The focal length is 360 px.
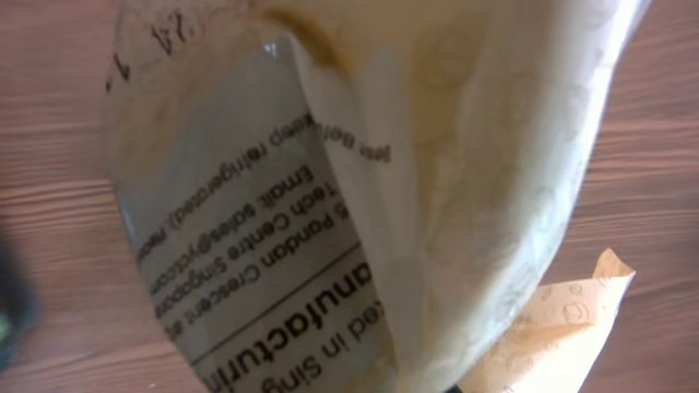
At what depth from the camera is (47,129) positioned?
268mm

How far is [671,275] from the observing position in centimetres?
35.7

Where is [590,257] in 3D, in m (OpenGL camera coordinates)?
(0.234, -0.058, -0.343)

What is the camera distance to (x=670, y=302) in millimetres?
369

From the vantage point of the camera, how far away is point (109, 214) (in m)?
0.29

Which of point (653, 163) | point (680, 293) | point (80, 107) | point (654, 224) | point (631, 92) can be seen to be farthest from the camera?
point (680, 293)

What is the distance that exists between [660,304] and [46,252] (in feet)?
1.94

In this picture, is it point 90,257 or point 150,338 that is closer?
point 90,257

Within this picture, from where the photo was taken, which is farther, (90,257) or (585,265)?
(585,265)

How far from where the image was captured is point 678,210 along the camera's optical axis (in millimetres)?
333

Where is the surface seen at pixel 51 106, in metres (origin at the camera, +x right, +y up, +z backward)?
(-0.224, 0.069, -0.263)

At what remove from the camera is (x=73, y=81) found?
0.26 meters

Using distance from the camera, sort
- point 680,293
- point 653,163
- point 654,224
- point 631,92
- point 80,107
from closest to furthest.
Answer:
point 80,107, point 631,92, point 653,163, point 654,224, point 680,293

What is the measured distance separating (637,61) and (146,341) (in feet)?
1.63

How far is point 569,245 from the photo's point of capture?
337 millimetres

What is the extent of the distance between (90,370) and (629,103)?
551mm

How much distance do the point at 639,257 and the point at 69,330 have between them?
21.72 inches

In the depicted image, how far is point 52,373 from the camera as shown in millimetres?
341

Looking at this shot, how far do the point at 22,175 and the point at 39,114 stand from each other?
0.05 m

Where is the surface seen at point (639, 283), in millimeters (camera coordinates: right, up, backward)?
(295, -87, -358)

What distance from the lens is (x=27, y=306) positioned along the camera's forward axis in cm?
31.4

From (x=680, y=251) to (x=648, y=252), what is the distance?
34 mm

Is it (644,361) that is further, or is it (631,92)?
(644,361)
